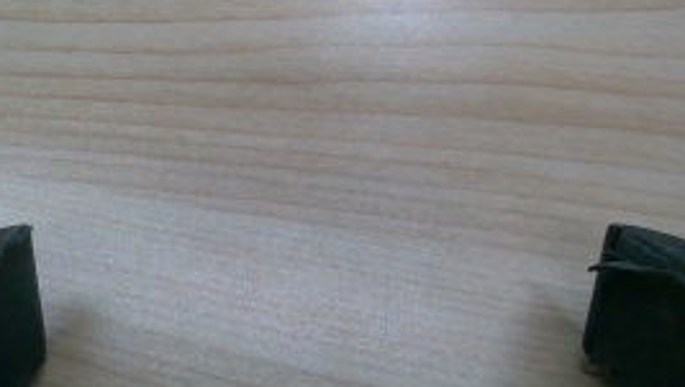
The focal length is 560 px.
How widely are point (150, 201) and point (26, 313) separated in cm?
3.7

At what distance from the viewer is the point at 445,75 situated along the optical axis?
13.0 centimetres

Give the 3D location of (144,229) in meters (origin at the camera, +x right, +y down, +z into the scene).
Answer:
(-0.038, 0.007, 0.103)

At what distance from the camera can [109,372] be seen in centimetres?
9.0

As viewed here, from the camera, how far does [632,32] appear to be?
0.142 metres

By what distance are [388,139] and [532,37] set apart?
0.152 ft

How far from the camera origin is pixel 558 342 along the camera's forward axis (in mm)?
104

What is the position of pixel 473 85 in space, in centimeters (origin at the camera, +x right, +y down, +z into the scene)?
(2.8, -2.4, 12.9)

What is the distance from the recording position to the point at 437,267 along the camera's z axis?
0.108 m

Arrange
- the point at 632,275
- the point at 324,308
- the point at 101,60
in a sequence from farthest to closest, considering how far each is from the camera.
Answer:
the point at 101,60
the point at 324,308
the point at 632,275

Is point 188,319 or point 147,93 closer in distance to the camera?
point 188,319

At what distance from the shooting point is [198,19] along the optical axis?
0.130 meters

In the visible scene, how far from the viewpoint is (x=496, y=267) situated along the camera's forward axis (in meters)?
0.109

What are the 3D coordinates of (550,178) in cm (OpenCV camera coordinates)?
(4.2, -0.3, 12.0)

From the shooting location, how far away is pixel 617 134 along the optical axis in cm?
12.7

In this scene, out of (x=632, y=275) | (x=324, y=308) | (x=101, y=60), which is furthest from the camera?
(x=101, y=60)

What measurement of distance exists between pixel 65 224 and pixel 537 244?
91 millimetres

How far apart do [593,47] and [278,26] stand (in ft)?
0.240

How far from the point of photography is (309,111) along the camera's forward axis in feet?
0.397

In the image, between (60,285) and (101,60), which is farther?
(101,60)

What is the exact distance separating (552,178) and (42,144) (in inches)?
4.15

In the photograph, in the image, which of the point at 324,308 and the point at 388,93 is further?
the point at 388,93
